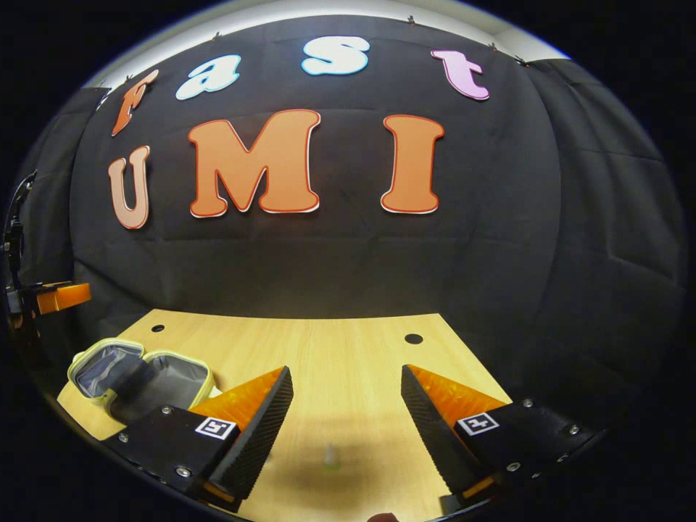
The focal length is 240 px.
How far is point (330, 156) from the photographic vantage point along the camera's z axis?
20.96 inches

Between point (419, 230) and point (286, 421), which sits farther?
point (419, 230)

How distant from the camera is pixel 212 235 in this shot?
1.940ft

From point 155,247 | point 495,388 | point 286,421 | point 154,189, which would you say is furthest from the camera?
point 155,247

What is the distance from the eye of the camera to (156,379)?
353 mm

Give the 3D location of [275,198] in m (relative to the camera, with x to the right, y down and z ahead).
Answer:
(-0.186, -0.185, 0.564)

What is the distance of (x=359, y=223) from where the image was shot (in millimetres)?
617

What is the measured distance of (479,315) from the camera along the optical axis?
73.3cm

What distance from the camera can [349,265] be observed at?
0.669 metres

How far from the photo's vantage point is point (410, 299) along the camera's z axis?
0.737 m

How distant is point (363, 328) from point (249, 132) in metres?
0.715

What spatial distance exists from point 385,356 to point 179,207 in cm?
74.9

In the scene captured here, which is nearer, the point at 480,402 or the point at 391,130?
the point at 480,402

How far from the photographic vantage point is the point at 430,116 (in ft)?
1.623

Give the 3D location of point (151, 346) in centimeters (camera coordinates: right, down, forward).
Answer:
(-61.8, 30.2, 49.0)

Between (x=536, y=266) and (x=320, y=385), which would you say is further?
(x=536, y=266)

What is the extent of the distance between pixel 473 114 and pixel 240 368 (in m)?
1.028

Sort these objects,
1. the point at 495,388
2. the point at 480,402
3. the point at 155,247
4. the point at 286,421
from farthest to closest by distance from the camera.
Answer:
the point at 155,247
the point at 495,388
the point at 286,421
the point at 480,402

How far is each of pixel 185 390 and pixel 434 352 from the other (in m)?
0.638

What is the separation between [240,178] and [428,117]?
0.539 meters

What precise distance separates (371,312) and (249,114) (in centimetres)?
77.0

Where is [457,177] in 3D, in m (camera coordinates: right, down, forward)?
(0.311, -0.268, 0.576)

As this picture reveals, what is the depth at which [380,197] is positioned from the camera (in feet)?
1.934
